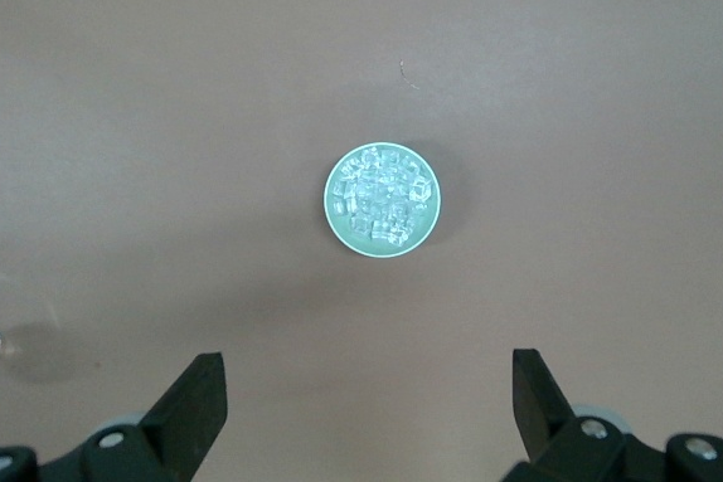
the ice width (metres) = 0.11
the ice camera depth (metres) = 0.58
